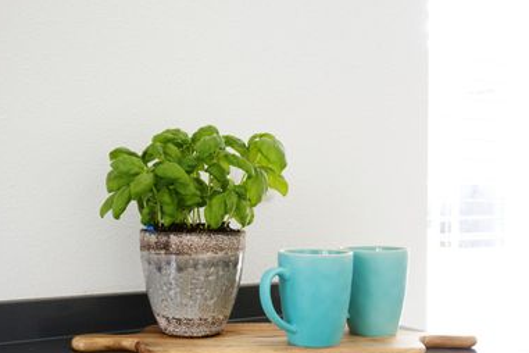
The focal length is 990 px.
Query: What's the span of the mug handle at (268, 298) along its longest direction in cm? Reply in plain English.
Result: Roughly 6.8 cm.
Query: Judging by the image, how wide do you think the potted plant at (195, 217) is in cm? Reply in plain English.
Result: Around 24.7 cm, I'd say.
Query: Now find how far the turquoise mug at (310, 295) is from the speckled stoneware pot at (192, 280). (Unit: cm) Reply in plain English.
Result: Just about 13.8 cm.
Query: Not the length, the width: how wide is the speckled stoneware pot at (192, 280) in cm? Reply in plain English.
Result: It measures about 12.2 cm.
Query: What depth does the camera see the turquoise mug at (310, 295) at in cm? Reply in plain English.
Result: The turquoise mug at (310, 295) sits about 112.6 cm away.
